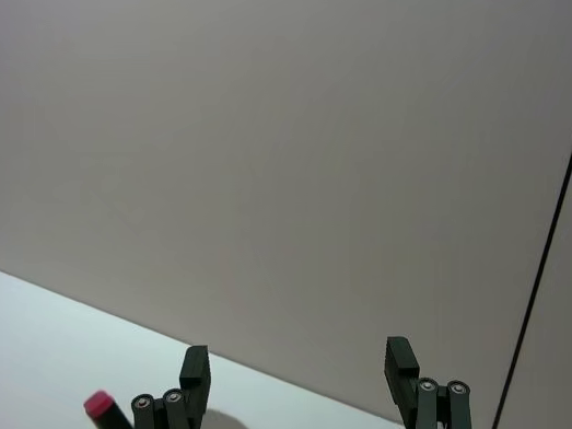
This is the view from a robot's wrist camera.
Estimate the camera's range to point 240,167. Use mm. Point 240,167 sits about 479 mm away.
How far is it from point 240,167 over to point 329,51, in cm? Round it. Around 15 cm, point to point.
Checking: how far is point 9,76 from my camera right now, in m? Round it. Roughly 0.58 m.
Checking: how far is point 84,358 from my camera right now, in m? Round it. Looks like 0.50 m.
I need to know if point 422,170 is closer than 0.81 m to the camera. Yes.
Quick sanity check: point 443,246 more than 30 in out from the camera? No.
